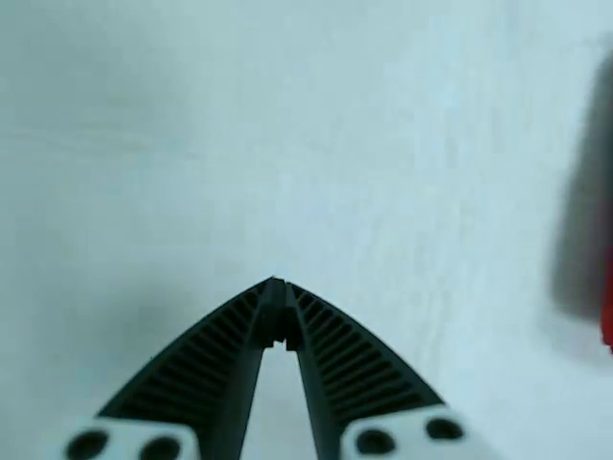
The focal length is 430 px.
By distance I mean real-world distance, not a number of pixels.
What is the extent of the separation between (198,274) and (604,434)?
0.22 m

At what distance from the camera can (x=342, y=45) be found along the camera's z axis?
0.607 ft

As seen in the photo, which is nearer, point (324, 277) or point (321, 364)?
point (321, 364)

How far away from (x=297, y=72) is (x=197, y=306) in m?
0.12

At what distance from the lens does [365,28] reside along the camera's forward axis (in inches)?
7.19

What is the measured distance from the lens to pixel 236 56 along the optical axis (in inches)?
7.49

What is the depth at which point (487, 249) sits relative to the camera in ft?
0.66

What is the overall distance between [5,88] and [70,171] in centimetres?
4.8

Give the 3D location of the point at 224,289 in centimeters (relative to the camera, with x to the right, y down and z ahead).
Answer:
(-4.1, 3.0, 21.8)

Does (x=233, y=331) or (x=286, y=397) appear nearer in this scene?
(x=233, y=331)

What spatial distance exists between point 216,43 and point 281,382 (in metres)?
0.17

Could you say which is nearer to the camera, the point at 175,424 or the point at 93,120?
the point at 175,424

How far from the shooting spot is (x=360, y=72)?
187mm

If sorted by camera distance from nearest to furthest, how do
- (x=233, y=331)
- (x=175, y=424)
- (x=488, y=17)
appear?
(x=175, y=424), (x=233, y=331), (x=488, y=17)

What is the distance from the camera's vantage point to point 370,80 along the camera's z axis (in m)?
0.19

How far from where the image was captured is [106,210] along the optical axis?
0.21 meters

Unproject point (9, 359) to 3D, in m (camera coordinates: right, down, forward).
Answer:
(-0.166, 0.072, 0.241)

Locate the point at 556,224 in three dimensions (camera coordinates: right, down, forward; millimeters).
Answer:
(112, -3, 194)

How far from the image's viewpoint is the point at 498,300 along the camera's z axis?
0.20 meters

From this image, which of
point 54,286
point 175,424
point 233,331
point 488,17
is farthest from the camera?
point 54,286

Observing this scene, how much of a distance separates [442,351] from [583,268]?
2.92 inches

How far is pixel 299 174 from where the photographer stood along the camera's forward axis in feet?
0.66

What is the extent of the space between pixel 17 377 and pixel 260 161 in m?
0.19
